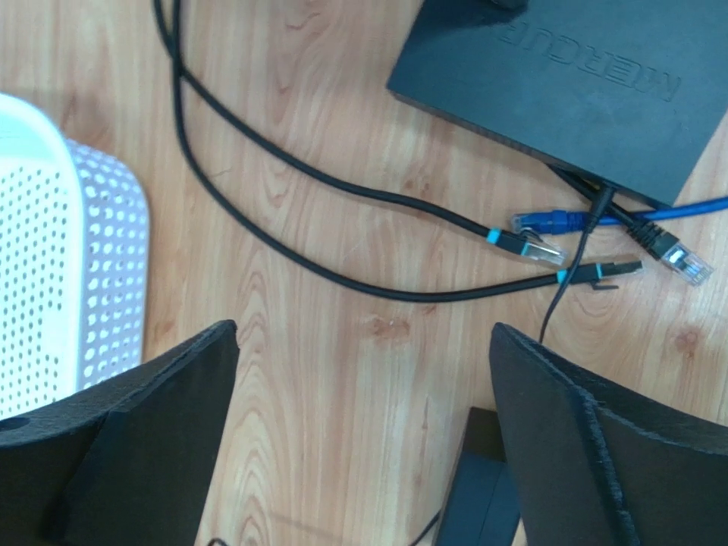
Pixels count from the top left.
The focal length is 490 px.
> Check the photo: how much farther is the spot at pixel 4,222 than the spot at pixel 615,421? I need it in centimetres.
My estimate is 33.9 cm.
> Can you estimate how far the spot at pixel 4,222 is from the spot at pixel 201,397? I need it in centimetres.
That's roughly 41.0 cm.
> quick q: the spot at pixel 201,397 under 20 cm from the cam?
Yes.
> what's the real distance the spot at pixel 615,421 to the spot at pixel 487,518
I need it in centimetres.
Around 22.9 cm, point to point.
> Camera distance of the spot at pixel 409,405? I need it in centimetres.
31.8 cm, roughly.
> The spot at pixel 398,438 is how far from the camera? I need it in centimetres.
Close to 32.3 cm.
